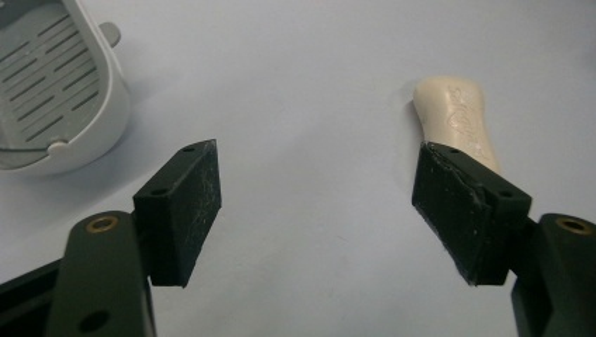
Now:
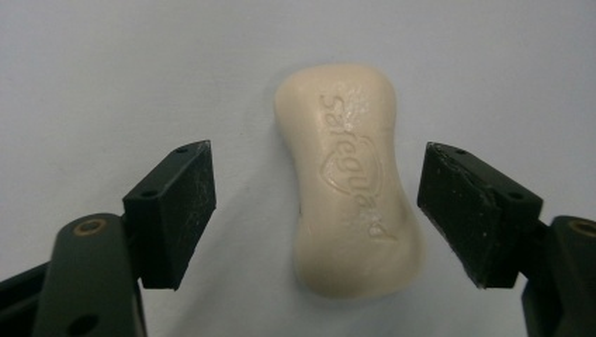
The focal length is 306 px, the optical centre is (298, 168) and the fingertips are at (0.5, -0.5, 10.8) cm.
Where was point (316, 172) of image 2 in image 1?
[445, 121]
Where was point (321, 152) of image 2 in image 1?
[448, 111]
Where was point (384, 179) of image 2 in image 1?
[481, 131]
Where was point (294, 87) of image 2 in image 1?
[431, 81]
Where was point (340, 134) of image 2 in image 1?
[459, 105]
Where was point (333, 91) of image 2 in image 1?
[455, 85]
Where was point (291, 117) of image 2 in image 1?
[428, 94]
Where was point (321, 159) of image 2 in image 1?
[448, 115]
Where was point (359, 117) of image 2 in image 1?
[469, 99]
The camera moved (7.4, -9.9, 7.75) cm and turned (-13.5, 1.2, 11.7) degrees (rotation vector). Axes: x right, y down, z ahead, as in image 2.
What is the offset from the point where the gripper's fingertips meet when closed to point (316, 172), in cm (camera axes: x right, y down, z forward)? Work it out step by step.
In image 1: (445, 121)
Lens distortion: small
Without the rotation = (445, 121) rotated by (13.5, -1.2, -11.7) degrees = (427, 13)
Parallax in y = 13 - 172 = -159 px
Pixels from centre = 13 - 168 = -155 px
Depth = (focal length * move down - pixels from centre * move ahead) / parallax = (306 * (-9.9) - (-155) * 7.75) / (-159) = (-3029.4 - (-1201.25)) / (-159) = -1828.15 / (-159) = 11.5 cm
Right of the camera = (x - centre x) * depth / focal length = (316 - 298) * 11.5 / 306 = 0.7 cm
Down from the camera = (y - centre y) * depth / focal length = (172 - 168) * 11.5 / 306 = 0.2 cm
Offset = (right, down, depth) - fingertips = (0.7, 0.2, 11.5) - (0.5, -0.5, 10.8) = (0.2, 0.7, 0.7) cm
Would the fingertips close on that exact spot? maybe
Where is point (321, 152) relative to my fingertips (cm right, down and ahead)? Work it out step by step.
In image 1: (448, 111)
Lens distortion: small
Without the rotation = (448, 111) rotated by (13.5, -1.2, -11.7) degrees = (430, 1)
Parallax in y = 1 - 152 = -151 px
Pixels from centre = 1 - 168 = -167 px
Depth = (focal length * move down - pixels from centre * move ahead) / parallax = (306 * (-9.9) - (-167) * 7.75) / (-151) = (-3029.4 - (-1294.25)) / (-151) = -1735.15 / (-151) = 11.5 cm
Right of the camera = (x - centre x) * depth / focal length = (321 - 298) * 11.5 / 306 = 0.9 cm
Down from the camera = (y - centre y) * depth / focal length = (152 - 168) * 11.5 / 306 = -0.6 cm
Offset = (right, down, depth) - fingertips = (0.9, -0.6, 11.5) - (0.5, -0.5, 10.8) = (0.4, -0.1, 0.7) cm
Would the fingertips close on that exact spot? maybe
